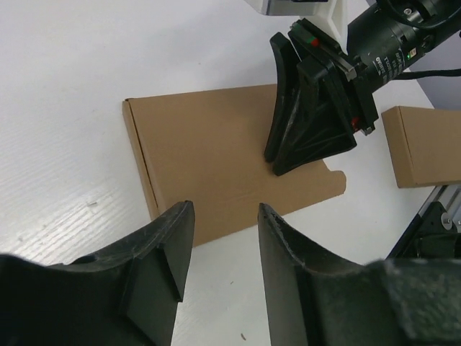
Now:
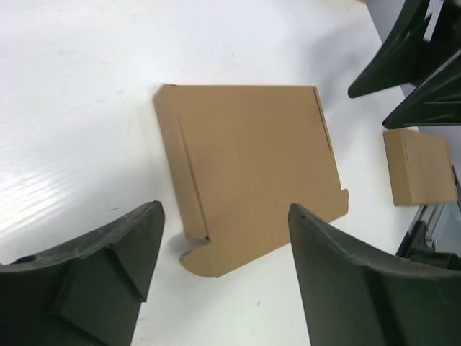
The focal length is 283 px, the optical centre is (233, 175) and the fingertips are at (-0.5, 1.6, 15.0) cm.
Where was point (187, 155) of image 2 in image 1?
[142, 153]
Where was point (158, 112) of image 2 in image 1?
[125, 122]
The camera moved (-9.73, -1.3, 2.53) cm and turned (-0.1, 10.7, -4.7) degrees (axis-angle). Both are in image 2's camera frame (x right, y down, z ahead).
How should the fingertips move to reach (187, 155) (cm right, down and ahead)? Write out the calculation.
Match in image 1: (142, 153)
Lens distortion: small
With the camera's turn undone = (142, 153) rotated by (0.1, -10.7, 4.7) degrees = (82, 140)
Parallax in x = 82 − 187 = -105 px
Pixels from centre = 82 − 233 = -151 px
Depth = (focal length × move right − pixels from centre × move ahead) / parallax = (283 × (-9.73) − (-151) × 2.53) / (-105) = (-2753.59 − (-382.03)) / (-105) = -2371.56 / (-105) = 22.6 cm
Right of the camera = (x − centre x) × depth / focal length = (187 − 233) × 22.6 / 283 = -3.7 cm
Down from the camera = (y − centre y) × depth / focal length = (155 − 175) × 22.6 / 283 = -1.6 cm
Offset = (right, down, depth) − fingertips = (-3.7, -1.6, 22.6) − (-0.5, 1.6, 15.0) = (-3.2, -3.2, 7.6) cm
Would the fingertips close on that exact spot? no
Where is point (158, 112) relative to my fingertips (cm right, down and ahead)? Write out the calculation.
Match in image 1: (125, 122)
Lens distortion: small
With the camera's turn undone = (125, 122) rotated by (0.1, -10.7, 4.7) degrees = (64, 105)
Parallax in x = 64 − 158 = -94 px
Pixels from centre = 64 − 233 = -169 px
Depth = (focal length × move right − pixels from centre × move ahead) / parallax = (283 × (-9.73) − (-169) × 2.53) / (-94) = (-2753.59 − (-427.57)) / (-94) = -2326.02 / (-94) = 24.7 cm
Right of the camera = (x − centre x) × depth / focal length = (158 − 233) × 24.7 / 283 = -6.5 cm
Down from the camera = (y − centre y) × depth / focal length = (112 − 175) × 24.7 / 283 = -5.5 cm
Offset = (right, down, depth) − fingertips = (-6.5, -5.5, 24.7) − (-0.5, 1.6, 15.0) = (-6.0, -7.1, 9.7) cm
Would the fingertips close on that exact spot? no
